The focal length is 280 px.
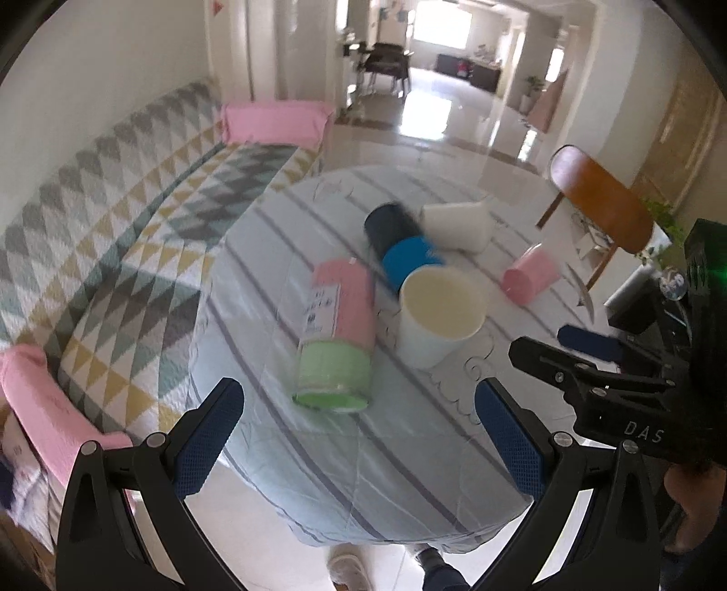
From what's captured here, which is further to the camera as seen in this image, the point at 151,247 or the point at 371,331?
the point at 151,247

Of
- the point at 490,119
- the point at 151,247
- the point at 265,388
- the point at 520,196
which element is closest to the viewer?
the point at 265,388

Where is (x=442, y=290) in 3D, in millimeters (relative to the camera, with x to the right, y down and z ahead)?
(70, -7, 222)

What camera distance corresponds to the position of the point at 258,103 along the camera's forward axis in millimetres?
1146

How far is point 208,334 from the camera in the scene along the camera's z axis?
0.900 ft

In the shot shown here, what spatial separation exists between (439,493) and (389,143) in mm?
2533

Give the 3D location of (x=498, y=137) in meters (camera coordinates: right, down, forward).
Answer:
(1.749, -2.013, 2.711)

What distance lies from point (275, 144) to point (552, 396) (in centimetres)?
145.3

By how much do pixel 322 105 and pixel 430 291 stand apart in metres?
1.337

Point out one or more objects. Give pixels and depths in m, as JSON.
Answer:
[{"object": "pink-and-green cup", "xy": [339, 332], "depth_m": 0.219}]

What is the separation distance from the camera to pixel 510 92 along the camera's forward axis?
3.683 meters

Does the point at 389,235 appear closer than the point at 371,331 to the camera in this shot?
No

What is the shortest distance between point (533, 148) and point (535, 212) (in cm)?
166.3

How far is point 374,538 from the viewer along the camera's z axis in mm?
183

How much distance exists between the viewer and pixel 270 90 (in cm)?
197.3

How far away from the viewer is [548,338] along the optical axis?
0.979 ft

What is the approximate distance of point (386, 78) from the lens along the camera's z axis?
10.910ft

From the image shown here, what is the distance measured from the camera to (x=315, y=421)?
0.233 m
